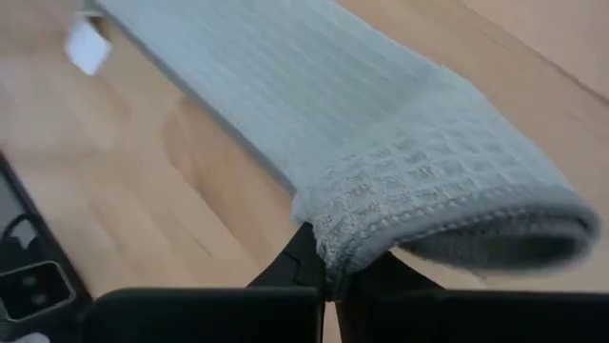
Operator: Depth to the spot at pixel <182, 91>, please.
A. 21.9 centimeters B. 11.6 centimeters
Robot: A
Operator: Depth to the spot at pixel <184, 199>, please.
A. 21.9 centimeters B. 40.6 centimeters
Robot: A
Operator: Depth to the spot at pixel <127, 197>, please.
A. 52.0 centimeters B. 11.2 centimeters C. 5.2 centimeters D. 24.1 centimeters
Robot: D
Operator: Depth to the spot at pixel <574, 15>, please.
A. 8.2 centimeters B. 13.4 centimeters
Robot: B
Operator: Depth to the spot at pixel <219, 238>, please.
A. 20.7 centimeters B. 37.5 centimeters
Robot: A
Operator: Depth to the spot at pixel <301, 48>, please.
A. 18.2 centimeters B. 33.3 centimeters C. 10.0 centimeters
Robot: A
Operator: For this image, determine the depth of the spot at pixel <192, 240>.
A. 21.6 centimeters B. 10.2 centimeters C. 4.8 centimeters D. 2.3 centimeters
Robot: A
